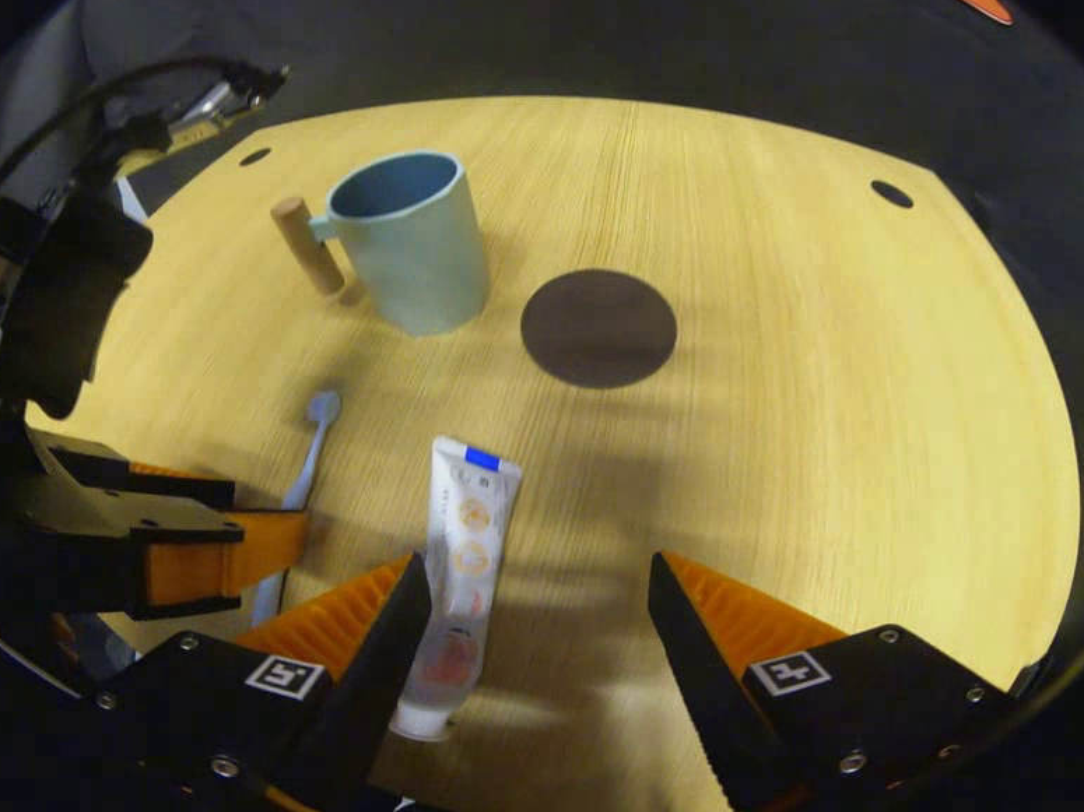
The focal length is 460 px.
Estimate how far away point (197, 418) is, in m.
0.27
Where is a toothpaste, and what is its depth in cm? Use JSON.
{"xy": [455, 639], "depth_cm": 16.9}
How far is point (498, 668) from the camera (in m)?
0.18
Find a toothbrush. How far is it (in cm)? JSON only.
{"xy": [325, 404], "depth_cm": 26.5}
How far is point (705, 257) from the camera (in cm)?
28.7
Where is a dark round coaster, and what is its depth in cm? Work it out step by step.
Position in the image: (599, 320)
Edge pixels: (521, 329), (676, 329)
Size in pixels = 676 - 521 = 155 px
Actual size ≈ 9.3 cm
Distance = focal length * actual size / size in pixels = 460 * 9.3 / 155 = 27.6 cm
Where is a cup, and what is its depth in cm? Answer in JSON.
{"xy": [399, 220], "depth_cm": 19.5}
